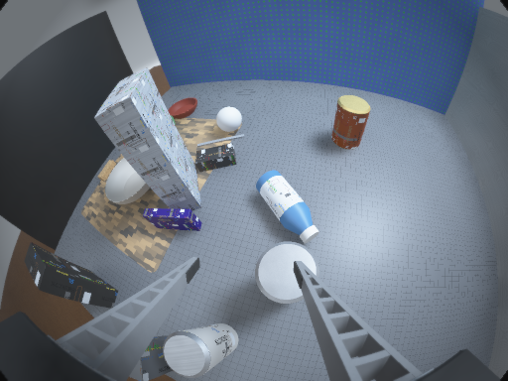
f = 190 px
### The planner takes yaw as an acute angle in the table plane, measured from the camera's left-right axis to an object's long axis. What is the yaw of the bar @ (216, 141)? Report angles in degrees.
Around 7°

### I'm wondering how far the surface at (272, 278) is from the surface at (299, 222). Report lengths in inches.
Around 5 in

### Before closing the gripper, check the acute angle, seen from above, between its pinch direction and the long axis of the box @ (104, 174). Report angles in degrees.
Around 75°

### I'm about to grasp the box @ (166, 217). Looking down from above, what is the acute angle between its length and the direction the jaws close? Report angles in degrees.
Around 2°

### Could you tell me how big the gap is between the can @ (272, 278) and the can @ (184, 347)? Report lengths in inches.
Around 3 in

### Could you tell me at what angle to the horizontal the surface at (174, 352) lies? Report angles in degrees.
Around 0°

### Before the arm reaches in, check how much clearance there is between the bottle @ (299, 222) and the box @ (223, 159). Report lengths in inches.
Around 4 in

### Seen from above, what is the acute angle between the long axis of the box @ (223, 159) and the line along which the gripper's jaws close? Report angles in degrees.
Around 10°

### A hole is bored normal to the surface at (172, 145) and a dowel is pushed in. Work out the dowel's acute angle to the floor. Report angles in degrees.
Around 0°

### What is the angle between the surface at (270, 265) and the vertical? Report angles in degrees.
Around 90°

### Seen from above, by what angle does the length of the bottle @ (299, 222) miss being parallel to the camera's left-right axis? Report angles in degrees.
Around 61°

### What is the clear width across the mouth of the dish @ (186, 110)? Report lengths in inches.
Around 4 in

